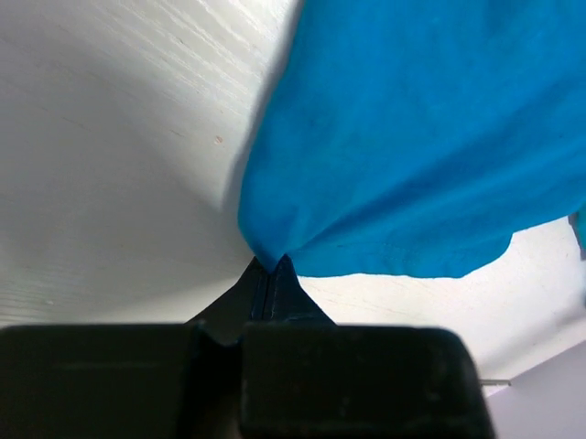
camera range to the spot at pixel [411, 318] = 25 cm
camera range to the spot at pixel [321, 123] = 11 cm
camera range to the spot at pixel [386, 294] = 21 cm
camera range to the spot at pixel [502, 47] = 11 cm
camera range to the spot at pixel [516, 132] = 14 cm
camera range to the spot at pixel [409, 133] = 12 cm
